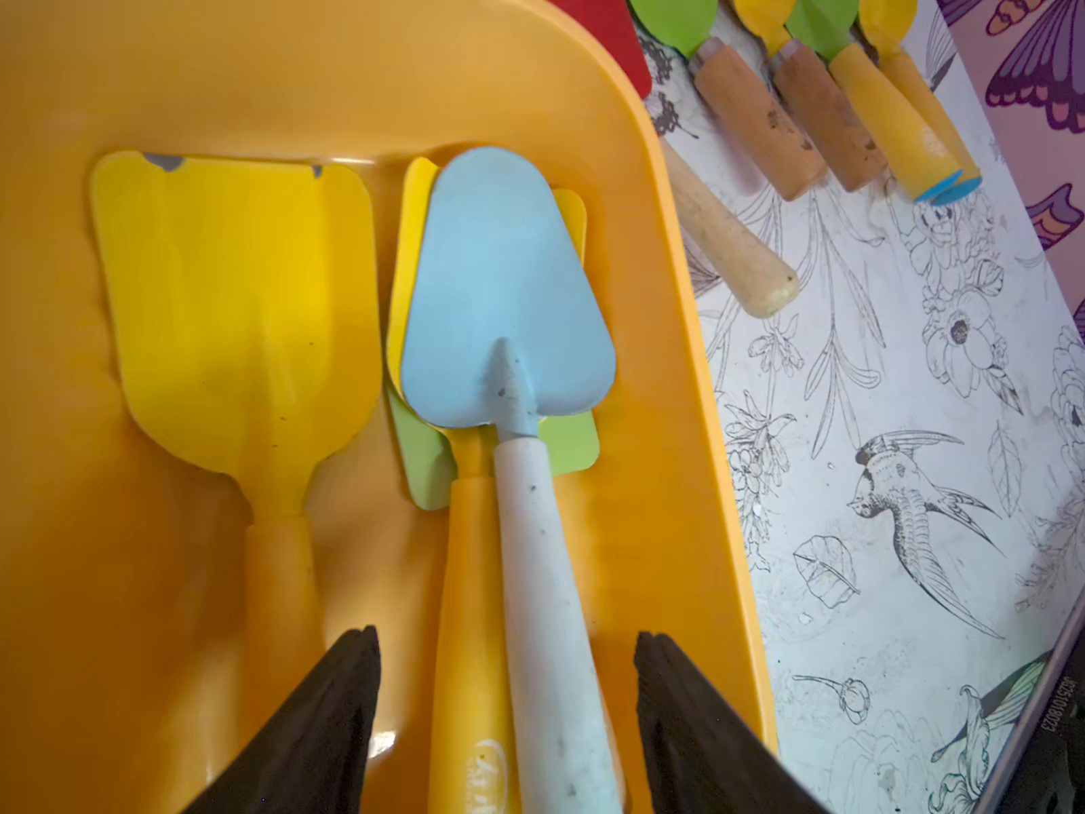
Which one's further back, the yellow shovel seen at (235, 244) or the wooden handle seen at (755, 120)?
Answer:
The wooden handle
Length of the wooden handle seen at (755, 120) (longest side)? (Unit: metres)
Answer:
About 0.088 m
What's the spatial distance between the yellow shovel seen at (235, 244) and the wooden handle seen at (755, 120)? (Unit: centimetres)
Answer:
About 23.0 cm
